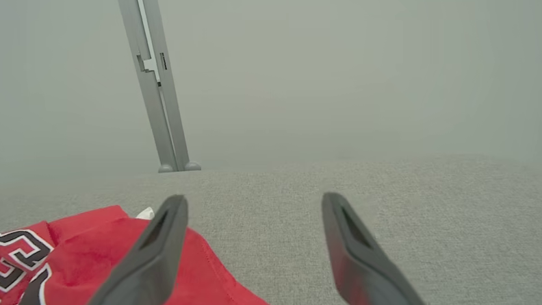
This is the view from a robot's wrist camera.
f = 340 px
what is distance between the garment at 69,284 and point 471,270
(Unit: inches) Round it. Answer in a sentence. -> Between the garment at 69,284 and point 471,270, the distance is 12 in.
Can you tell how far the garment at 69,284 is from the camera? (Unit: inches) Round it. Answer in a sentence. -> The estimated depth of the garment at 69,284 from the camera is 7 in.
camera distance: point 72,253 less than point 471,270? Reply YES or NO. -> YES
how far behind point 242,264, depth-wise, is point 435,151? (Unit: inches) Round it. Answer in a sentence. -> With point 242,264 set to zero depth, point 435,151 sits at 21 in.
